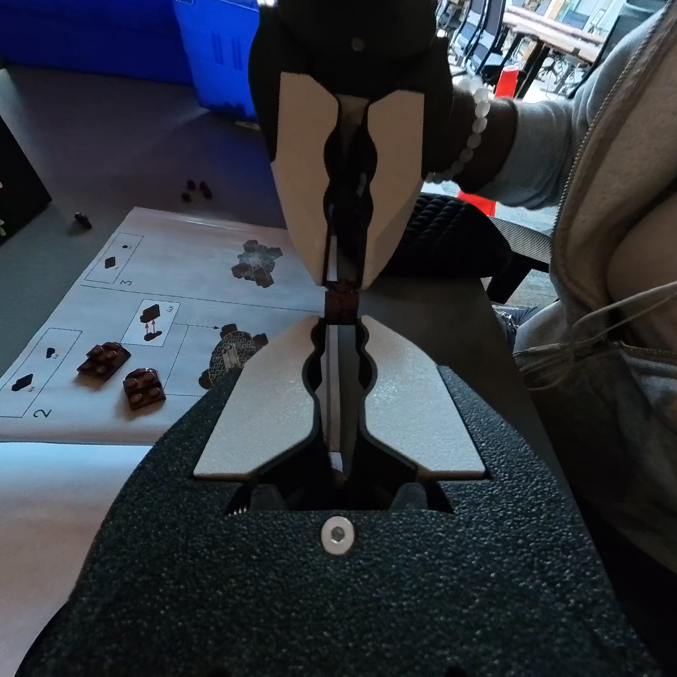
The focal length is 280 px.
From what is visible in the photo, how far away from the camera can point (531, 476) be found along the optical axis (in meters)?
0.062

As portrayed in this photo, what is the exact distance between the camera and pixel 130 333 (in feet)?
0.579

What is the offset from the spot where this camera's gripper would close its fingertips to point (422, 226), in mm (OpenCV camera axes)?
(83, -102, 137)

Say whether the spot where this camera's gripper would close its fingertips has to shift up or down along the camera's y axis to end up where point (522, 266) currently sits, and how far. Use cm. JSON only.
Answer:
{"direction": "up", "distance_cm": 11.4}

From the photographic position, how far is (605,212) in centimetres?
20.8

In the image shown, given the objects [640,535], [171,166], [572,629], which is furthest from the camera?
[171,166]

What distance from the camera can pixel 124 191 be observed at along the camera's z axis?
10.13 inches

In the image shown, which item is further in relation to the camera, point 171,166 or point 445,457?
point 171,166

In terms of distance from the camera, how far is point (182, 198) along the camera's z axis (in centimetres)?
26.7

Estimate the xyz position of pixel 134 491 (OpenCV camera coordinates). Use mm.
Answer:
(-44, 33, 61)

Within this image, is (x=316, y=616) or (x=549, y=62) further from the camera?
(x=549, y=62)

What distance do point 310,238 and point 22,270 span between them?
0.207 m

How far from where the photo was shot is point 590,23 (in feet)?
10.121

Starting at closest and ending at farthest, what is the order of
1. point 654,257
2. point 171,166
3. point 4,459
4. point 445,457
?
point 445,457, point 4,459, point 654,257, point 171,166

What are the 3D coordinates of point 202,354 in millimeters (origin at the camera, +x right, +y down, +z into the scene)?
(-85, 10, 177)

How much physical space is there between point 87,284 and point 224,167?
202 mm

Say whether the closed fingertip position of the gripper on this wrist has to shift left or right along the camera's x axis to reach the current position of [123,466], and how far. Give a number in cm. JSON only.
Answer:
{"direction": "left", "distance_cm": 10.1}

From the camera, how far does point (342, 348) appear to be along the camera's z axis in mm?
200

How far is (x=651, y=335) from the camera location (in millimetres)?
191

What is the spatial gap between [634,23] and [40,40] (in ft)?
9.425

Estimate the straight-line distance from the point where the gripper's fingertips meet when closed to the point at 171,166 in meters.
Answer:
0.288

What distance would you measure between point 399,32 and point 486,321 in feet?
0.649

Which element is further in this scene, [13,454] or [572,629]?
[13,454]

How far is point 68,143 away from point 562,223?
18.17 inches

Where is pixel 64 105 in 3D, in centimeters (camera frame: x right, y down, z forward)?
(-31.7, -27.0, 32.9)

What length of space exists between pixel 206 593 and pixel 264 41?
0.619ft

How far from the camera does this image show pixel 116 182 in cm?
26.2
